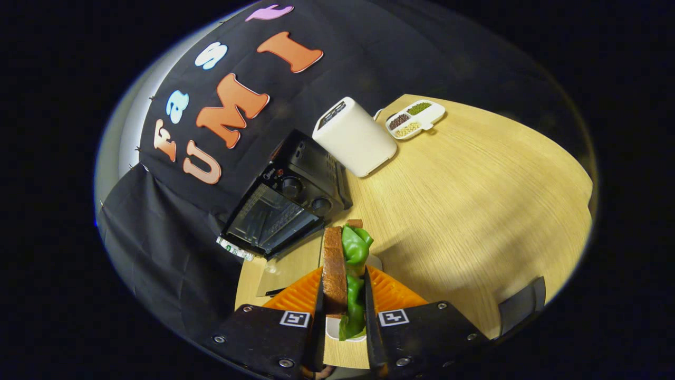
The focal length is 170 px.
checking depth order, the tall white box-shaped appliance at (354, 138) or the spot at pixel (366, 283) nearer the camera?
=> the spot at pixel (366, 283)
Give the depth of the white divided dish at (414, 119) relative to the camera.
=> 34.0 cm
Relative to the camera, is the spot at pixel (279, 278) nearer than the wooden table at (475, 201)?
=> no
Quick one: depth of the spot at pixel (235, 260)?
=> 94.0 cm
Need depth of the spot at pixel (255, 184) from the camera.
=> 27.3 cm
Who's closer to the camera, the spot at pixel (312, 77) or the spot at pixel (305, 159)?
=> the spot at pixel (305, 159)
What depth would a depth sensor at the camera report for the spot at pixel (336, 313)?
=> 9.1 cm
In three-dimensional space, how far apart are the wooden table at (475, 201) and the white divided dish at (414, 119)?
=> 27.1 cm
